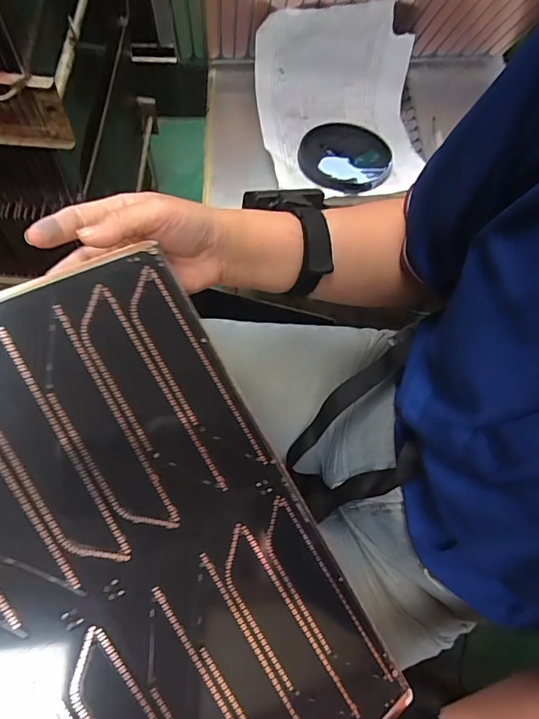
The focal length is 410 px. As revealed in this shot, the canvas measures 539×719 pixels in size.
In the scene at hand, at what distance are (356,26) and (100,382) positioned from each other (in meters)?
0.594

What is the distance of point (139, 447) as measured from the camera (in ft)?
0.839

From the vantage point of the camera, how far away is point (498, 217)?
0.826ft

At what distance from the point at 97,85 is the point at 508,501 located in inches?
55.20

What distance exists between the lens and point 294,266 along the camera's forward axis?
375mm

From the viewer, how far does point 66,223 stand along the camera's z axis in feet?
0.953

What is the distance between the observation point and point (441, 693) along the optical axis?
65.8cm

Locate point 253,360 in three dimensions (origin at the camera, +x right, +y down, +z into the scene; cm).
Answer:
(-2.6, 1.5, 53.0)

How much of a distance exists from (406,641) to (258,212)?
1.493ft

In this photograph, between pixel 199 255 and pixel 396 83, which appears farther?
pixel 396 83

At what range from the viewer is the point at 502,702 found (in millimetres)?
276

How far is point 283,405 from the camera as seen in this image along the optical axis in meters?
0.508

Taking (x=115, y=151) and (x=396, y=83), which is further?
(x=115, y=151)

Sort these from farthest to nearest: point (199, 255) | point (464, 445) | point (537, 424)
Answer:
point (199, 255), point (464, 445), point (537, 424)

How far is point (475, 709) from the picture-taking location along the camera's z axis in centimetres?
27.3

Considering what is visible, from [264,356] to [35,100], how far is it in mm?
431

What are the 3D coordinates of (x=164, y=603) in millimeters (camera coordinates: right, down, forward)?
(-67, 157, 229)

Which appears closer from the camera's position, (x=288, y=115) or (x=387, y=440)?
(x=387, y=440)

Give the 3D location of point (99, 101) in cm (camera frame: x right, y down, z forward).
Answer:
(-47.7, -65.5, 124.5)

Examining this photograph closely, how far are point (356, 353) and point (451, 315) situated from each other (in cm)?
24.8

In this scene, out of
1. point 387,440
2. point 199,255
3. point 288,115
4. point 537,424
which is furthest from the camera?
point 288,115

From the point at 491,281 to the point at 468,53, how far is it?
63.3 centimetres

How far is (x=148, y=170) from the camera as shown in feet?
4.012
